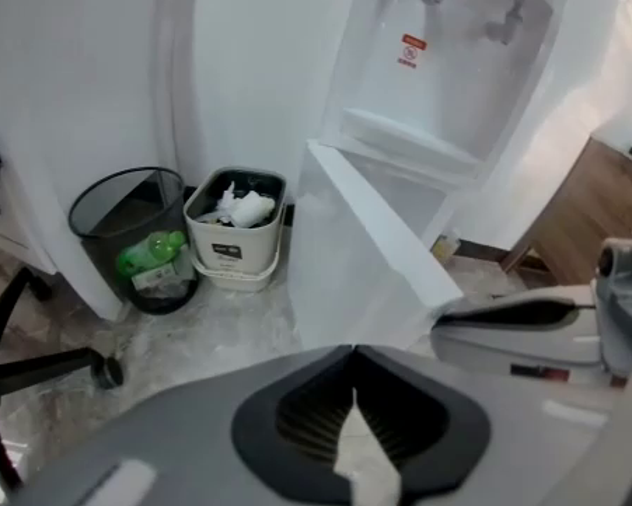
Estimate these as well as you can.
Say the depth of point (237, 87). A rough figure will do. 44 centimeters
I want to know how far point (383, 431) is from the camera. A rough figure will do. 8 centimeters
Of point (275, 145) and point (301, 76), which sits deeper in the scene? Point (275, 145)
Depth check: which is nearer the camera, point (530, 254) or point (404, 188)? Point (404, 188)
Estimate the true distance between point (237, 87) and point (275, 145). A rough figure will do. 18 centimeters
